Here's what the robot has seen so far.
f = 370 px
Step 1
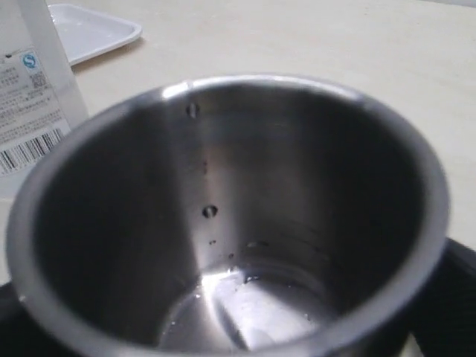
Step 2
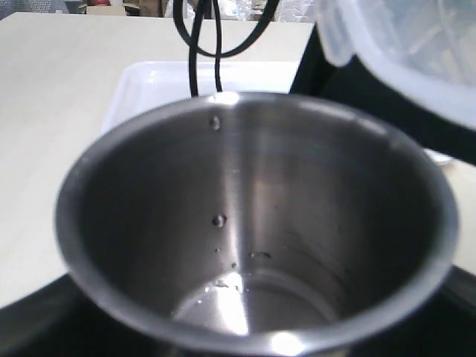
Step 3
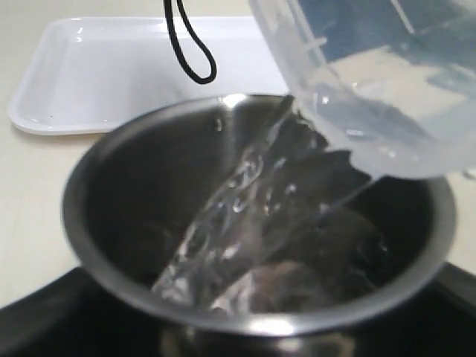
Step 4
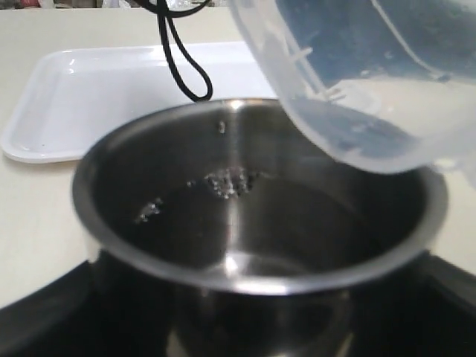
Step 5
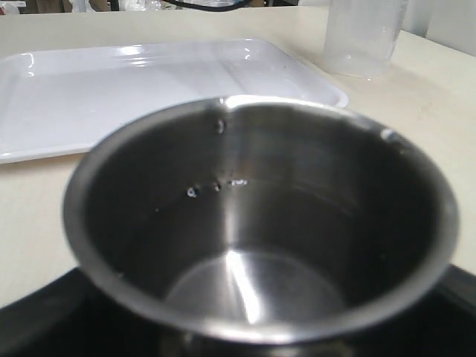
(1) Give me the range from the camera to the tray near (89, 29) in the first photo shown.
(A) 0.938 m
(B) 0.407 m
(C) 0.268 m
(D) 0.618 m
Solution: B
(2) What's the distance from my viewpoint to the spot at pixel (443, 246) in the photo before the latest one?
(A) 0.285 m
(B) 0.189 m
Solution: B
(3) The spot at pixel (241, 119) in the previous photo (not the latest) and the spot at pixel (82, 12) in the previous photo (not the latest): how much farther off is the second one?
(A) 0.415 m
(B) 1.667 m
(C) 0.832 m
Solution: A
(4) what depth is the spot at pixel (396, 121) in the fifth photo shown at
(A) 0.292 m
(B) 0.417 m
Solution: A
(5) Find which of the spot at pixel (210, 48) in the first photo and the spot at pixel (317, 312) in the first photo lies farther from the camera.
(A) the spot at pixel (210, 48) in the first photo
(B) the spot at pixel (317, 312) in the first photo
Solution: A
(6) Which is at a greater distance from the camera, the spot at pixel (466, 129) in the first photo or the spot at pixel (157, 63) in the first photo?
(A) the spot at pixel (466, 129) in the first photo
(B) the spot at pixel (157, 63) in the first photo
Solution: B
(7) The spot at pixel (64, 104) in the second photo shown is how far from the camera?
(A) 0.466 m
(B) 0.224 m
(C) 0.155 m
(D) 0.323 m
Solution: D
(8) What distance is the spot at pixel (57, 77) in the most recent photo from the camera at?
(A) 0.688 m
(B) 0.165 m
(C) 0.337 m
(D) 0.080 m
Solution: C
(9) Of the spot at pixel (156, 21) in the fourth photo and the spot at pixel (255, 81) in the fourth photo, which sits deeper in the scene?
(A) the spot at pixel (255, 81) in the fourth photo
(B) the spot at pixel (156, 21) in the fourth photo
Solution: B
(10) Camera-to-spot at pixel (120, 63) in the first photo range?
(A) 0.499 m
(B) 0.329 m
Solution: B
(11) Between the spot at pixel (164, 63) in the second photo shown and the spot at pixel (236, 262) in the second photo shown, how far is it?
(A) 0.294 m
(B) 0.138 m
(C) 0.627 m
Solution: A
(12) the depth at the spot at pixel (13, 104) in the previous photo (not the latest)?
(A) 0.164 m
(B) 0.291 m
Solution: B
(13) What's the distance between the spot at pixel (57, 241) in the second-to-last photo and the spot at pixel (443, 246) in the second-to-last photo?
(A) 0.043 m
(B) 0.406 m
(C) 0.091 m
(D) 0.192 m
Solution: D
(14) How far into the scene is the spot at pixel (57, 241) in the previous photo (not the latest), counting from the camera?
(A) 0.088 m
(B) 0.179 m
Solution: B
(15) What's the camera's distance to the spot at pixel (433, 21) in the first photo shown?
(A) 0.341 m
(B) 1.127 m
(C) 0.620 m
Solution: A
